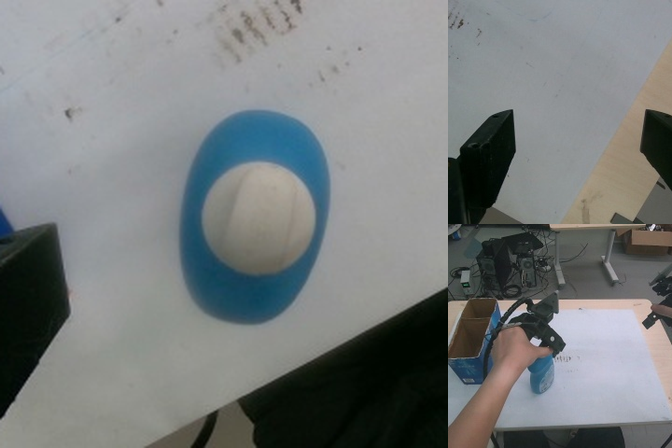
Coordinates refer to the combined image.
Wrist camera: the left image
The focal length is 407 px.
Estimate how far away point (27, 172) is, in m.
0.31
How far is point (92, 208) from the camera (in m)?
0.31
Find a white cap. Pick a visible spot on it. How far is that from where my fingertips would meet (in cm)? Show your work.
Where the fingertips would meet: pixel (258, 251), depth ≈ 11.4 cm
White cap: pixel (258, 217), depth ≈ 11.0 cm
Forward = object depth - fingertip depth = 11.0 - 11.4 = -0.4 cm
Right of the fingertips ≈ 0.0 cm
Down from the fingertips ≈ -0.9 cm
Distance = √(forward² + right² + down²) = √((-0.4)² + 0.0² + (-0.9)²) = 1.0 cm
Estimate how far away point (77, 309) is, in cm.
32.1
